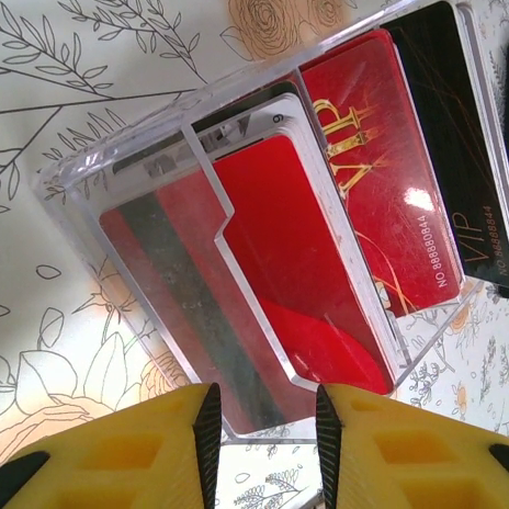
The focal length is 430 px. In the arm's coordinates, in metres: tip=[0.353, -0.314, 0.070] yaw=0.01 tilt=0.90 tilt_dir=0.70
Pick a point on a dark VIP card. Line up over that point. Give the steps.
Dark VIP card: at (426, 34)
Where the gripper would land: (148, 368)
Gap right in the picture ≈ 0.035 m
Gap up in the picture ≈ 0.089 m
Picture right, in the arm's axes = (cos(yaw), sin(yaw)) = (cos(0.01), sin(0.01)) = (1.000, 0.010)
Picture up, in the arm's axes = (-sin(yaw), cos(yaw)) = (-0.010, 1.000)
Move = gap right · picture right + gap up · picture up = 0.035 · (1.000, 0.010) + 0.089 · (-0.010, 1.000) = (0.034, 0.089) m
Target = tip + move = (0.353, -0.314) + (0.034, 0.089) = (0.387, -0.225) m
Distance to move = √(0.034² + 0.089²) = 0.095 m
Lined up to begin with (within 0.02 m)? 0.095 ≥ 0.02, so no
